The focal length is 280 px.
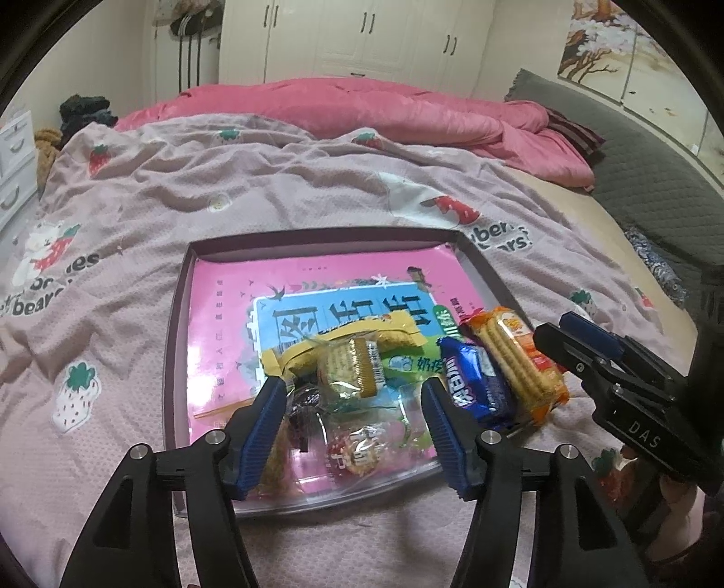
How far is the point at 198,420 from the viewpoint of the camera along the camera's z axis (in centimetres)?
15.6

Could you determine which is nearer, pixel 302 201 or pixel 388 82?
pixel 302 201

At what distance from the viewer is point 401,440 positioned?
0.505 ft

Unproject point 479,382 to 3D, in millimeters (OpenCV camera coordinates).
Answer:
(76, 45, 157)

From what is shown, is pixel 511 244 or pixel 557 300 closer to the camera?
pixel 557 300

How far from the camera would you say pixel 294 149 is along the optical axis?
0.418 meters

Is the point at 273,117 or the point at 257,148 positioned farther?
the point at 273,117

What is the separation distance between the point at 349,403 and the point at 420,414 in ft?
0.172

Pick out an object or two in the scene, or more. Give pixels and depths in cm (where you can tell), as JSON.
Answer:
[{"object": "yellow pack", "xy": [362, 328]}, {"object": "wrapped candy", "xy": [358, 452], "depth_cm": 13.9}, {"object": "grey headboard", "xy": [634, 172]}, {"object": "clear-wrapped biscuit", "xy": [351, 369]}, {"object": "blue cookie pack", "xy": [475, 385], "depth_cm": 15.8}, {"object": "shallow dark-rimmed tray", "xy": [317, 235], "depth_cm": 26.9}]

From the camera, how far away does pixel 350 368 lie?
15.3 centimetres

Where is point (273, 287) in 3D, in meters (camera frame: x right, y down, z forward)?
(-0.075, -0.020, 0.243)

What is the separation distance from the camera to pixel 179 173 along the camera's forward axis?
28.9 centimetres

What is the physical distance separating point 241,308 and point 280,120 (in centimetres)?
45.7

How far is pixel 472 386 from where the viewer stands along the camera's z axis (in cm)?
15.9

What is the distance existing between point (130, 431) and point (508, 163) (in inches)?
42.64

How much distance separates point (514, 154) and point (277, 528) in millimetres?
1104

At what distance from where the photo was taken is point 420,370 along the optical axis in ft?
0.651

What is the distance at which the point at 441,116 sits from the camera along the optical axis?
2.071 ft
